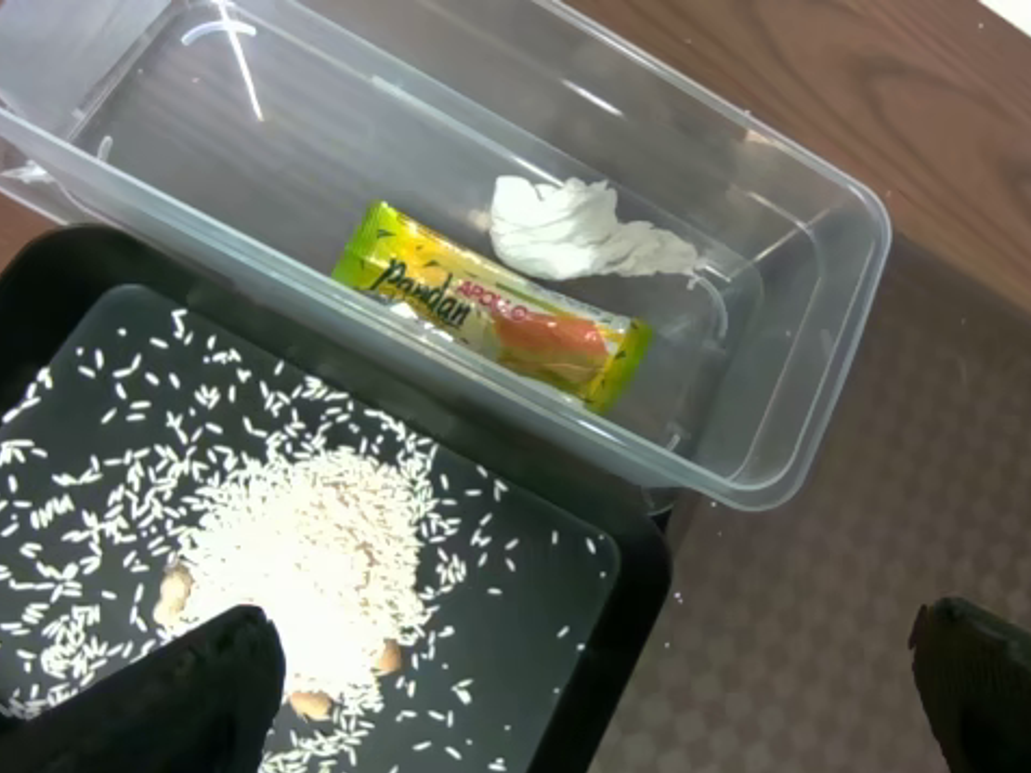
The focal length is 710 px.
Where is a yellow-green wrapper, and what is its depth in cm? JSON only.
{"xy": [570, 345], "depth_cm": 31.0}
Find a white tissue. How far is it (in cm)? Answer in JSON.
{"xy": [559, 237], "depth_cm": 30.4}
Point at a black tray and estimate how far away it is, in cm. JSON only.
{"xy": [89, 280], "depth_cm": 27.9}
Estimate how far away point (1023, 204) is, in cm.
41.6
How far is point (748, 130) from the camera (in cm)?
25.8
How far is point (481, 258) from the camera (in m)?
0.302
